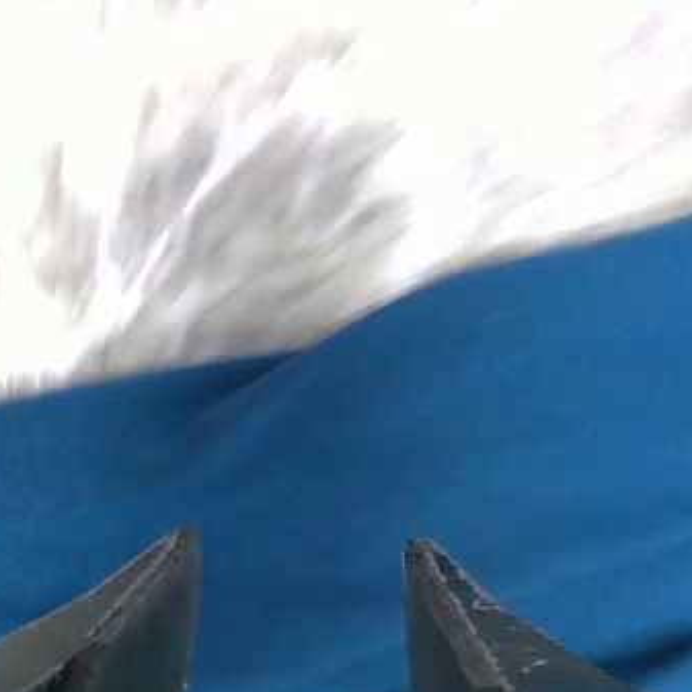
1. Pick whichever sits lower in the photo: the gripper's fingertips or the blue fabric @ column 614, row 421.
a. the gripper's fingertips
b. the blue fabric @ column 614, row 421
a.
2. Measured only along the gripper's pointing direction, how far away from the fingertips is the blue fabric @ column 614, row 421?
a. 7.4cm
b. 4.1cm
a.
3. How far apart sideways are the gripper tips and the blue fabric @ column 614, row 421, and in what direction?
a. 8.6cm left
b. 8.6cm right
b.
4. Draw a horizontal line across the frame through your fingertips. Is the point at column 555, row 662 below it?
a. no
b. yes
b.
